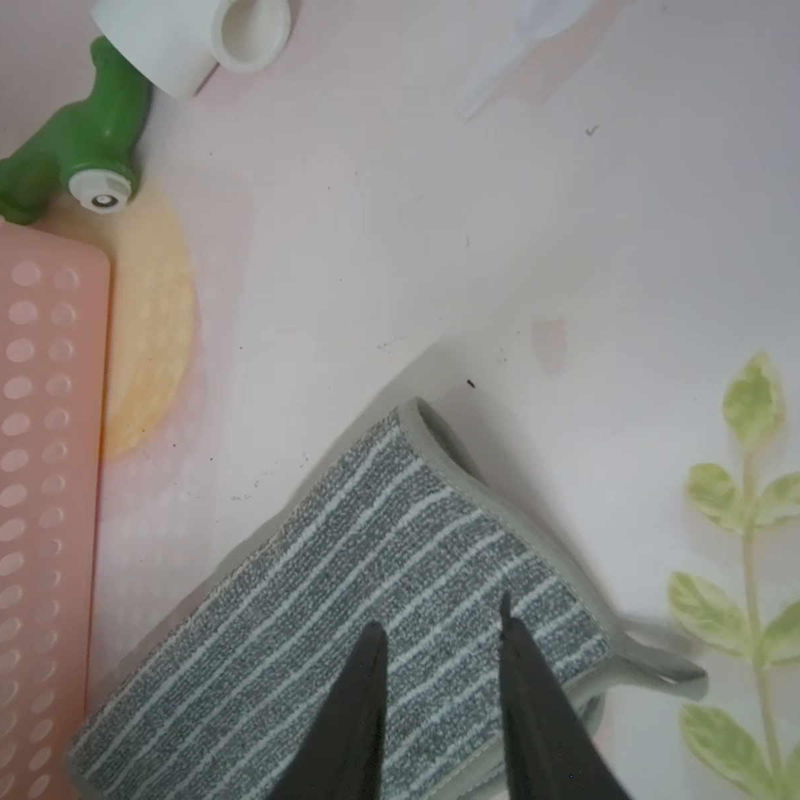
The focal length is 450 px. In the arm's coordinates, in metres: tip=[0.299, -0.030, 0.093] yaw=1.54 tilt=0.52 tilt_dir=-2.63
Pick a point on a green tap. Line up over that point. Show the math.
Green tap: at (79, 154)
Going straight down, the gripper lands at: (495, 542)
Error right in the image ≈ -0.178 m
Error up in the image ≈ 0.144 m
Image right, in the arm's axes = (cos(yaw), sin(yaw)) = (cos(1.54), sin(1.54)) = (0.031, 1.000)
Image up, in the arm's axes = (-sin(yaw), cos(yaw)) = (-1.000, 0.031)
Move = error right × image right + error up × image up = -0.178 × (0.031, 1.000) + 0.144 × (-1.000, 0.031) = (-0.150, -0.174) m
Target = tip + move = (0.299, -0.030) + (-0.150, -0.174) = (0.149, -0.204) m
Length of the move = √((-0.150)² + (-0.174)²) = 0.230 m
Lined up before the move (within 0.02 m)? 0.230 ≥ 0.02, so no
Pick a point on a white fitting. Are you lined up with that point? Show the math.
White fitting: at (185, 37)
Going straight down, the gripper lands at: (495, 542)
Error right in the image ≈ -0.116 m
Error up in the image ≈ 0.174 m
Image right, in the arm's axes = (cos(yaw), sin(yaw)) = (cos(1.54), sin(1.54)) = (0.031, 1.000)
Image up, in the arm's axes = (-sin(yaw), cos(yaw)) = (-1.000, 0.031)
Move = error right × image right + error up × image up = -0.116 × (0.031, 1.000) + 0.174 × (-1.000, 0.031) = (-0.178, -0.111) m
Target = tip + move = (0.299, -0.030) + (-0.178, -0.111) = (0.121, -0.141) m
Length of the move = √((-0.178)² + (-0.111)²) = 0.210 m
Lined up (within 0.02 m)? 0.210 ≥ 0.02, so no
